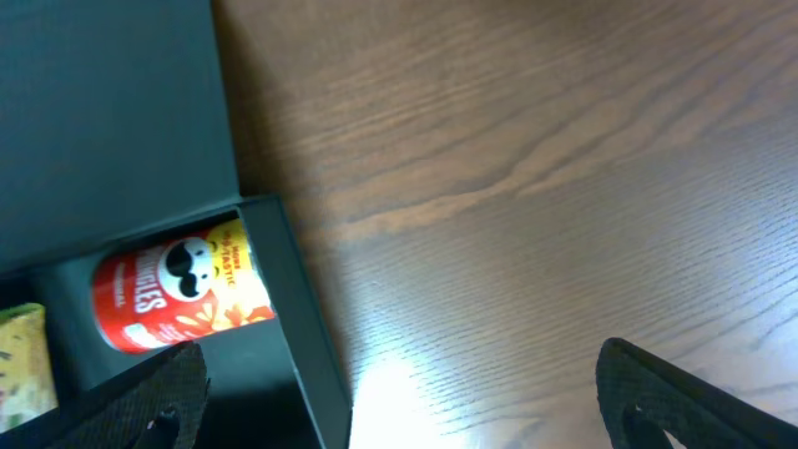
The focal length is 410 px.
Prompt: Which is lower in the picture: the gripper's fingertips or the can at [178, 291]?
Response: the gripper's fingertips

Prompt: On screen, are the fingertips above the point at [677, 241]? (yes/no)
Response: no

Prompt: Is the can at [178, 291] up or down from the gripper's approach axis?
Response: down

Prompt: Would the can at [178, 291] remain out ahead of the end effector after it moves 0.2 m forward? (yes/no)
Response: no

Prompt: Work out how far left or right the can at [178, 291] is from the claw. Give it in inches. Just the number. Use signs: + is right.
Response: -4.9

